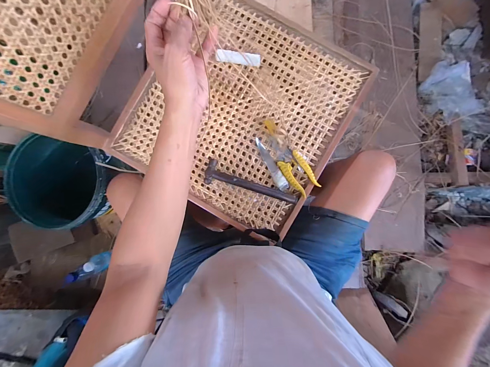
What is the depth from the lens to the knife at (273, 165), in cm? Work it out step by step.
Edges: (255, 138), (287, 191)
Physical size across the view ≈ 14.1 cm
Size in pixels = √((287 - 255)² + (191 - 138)²) = 62 px
Focal length ≈ 220 px
Depth = focal length · physical size / size in pixels = 220 · 14.1 / 62 = 50.0 cm
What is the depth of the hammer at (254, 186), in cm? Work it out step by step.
Edges: (208, 164), (295, 203)
Physical size across the view ≈ 21.8 cm
Size in pixels = √((295 - 208)² + (203 - 164)²) = 95 px
Depth = focal length · physical size / size in pixels = 220 · 21.8 / 95 = 50.5 cm
